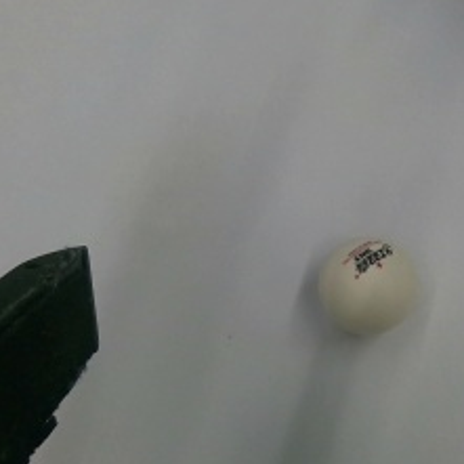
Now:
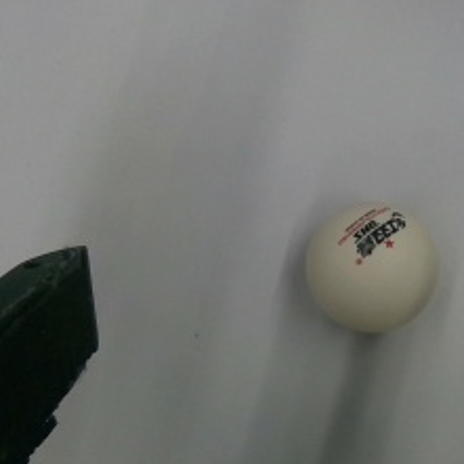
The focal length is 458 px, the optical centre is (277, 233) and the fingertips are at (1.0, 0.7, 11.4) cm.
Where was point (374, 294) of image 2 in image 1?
[369, 302]
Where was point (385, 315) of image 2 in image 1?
[377, 319]
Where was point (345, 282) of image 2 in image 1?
[346, 293]
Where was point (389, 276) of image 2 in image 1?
[380, 288]
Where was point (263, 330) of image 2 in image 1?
[281, 335]
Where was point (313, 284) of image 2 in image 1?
[323, 296]
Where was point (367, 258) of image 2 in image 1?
[362, 274]
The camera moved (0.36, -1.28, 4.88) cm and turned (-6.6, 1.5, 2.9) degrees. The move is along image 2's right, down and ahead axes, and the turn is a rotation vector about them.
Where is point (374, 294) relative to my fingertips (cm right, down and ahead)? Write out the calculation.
Same point in image 1: (369, 302)
Lens distortion: small
With the camera's turn undone = (369, 302) rotated by (6.6, -1.5, -2.9) degrees = (358, 244)
Disparity in y = 244 - 294 = -50 px
Pixels from centre = 244 - 233 = 11 px
Depth = (focal length * move down - pixels from centre * move ahead) / disparity = (458 * (-1.28) - 11 * 4.88) / (-50) = (-586.24 - 53.68) / (-50) = -639.92 / (-50) = 12.8 cm
Right of the camera = (x - centre x) * depth / focal length = (374 - 277) * 12.8 / 458 = 2.7 cm
Down from the camera = (y - centre y) * depth / focal length = (294 - 233) * 12.8 / 458 = 1.7 cm
Offset = (right, down, depth) - fingertips = (2.7, 1.7, 12.8) - (1.0, 0.7, 11.4) = (1.7, 1.0, 1.4) cm
Between the fingers? maybe
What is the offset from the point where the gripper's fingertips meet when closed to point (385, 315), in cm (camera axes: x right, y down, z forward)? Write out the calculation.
Same point in image 1: (377, 319)
Lens distortion: small
With the camera's turn undone = (377, 319) rotated by (6.6, -1.5, -2.9) degrees = (366, 260)
Disparity in y = 260 - 315 = -55 px
Pixels from centre = 260 - 233 = 27 px
Depth = (focal length * move down - pixels from centre * move ahead) / disparity = (458 * (-1.28) - 27 * 4.88) / (-55) = (-586.24 - 131.76) / (-55) = -718 / (-55) = 13.1 cm
Right of the camera = (x - centre x) * depth / focal length = (385 - 277) * 13.1 / 458 = 3.1 cm
Down from the camera = (y - centre y) * depth / focal length = (315 - 233) * 13.1 / 458 = 2.3 cm
Offset = (right, down, depth) - fingertips = (3.1, 2.3, 13.1) - (1.0, 0.7, 11.4) = (2.1, 1.6, 1.7) cm
Between the fingers? no
